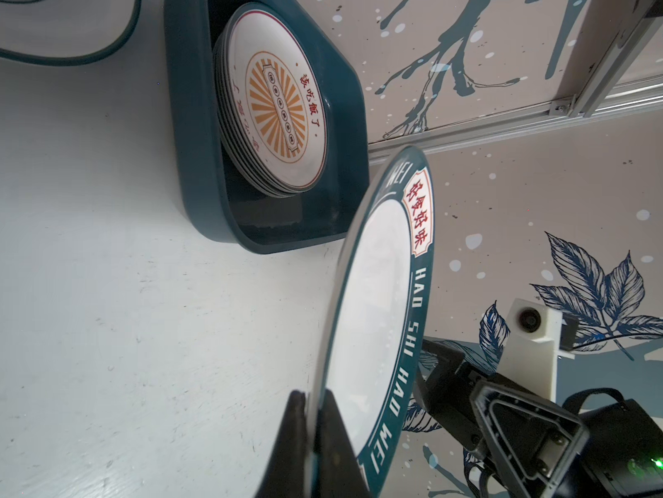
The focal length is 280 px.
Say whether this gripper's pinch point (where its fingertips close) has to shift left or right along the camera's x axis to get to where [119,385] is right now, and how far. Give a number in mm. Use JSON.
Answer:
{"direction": "left", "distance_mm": 149}

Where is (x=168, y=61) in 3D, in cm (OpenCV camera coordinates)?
(-14.1, -15.2, 22.7)

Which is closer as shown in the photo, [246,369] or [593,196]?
[246,369]

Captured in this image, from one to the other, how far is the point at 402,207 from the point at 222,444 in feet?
0.938

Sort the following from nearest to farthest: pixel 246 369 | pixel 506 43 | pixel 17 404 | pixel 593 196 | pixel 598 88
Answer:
pixel 17 404
pixel 246 369
pixel 506 43
pixel 598 88
pixel 593 196

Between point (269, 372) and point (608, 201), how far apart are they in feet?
2.095

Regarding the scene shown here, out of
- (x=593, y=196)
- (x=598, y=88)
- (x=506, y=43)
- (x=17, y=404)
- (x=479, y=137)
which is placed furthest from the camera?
(x=479, y=137)

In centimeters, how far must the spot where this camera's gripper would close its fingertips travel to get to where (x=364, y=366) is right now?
8.9

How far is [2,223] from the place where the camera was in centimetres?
14.3

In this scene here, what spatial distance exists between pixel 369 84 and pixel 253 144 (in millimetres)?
333

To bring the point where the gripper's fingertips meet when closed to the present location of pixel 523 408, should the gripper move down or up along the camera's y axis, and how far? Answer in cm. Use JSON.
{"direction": "down", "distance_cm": 5.5}

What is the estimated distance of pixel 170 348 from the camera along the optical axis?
23.4 centimetres

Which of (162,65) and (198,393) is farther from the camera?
(198,393)

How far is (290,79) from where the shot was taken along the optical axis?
333 millimetres

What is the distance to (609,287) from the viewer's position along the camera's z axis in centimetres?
52.8

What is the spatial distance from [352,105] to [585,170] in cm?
44.7

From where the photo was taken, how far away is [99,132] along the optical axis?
0.613ft

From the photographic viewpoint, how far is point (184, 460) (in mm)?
244

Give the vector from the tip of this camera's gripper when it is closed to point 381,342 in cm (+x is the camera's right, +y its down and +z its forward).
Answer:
(4.1, 0.9, 9.7)

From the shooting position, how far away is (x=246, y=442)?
0.315 meters

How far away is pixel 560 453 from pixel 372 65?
1.597 ft

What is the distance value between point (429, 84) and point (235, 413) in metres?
0.559

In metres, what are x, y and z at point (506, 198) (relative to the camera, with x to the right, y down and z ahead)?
(0.358, -0.099, 0.609)

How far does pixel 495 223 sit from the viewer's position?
61.3cm

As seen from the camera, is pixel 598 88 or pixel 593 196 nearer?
pixel 598 88

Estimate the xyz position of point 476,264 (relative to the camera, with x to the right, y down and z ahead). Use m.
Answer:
(0.305, 0.029, 0.624)

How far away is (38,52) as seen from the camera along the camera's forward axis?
0.482 feet
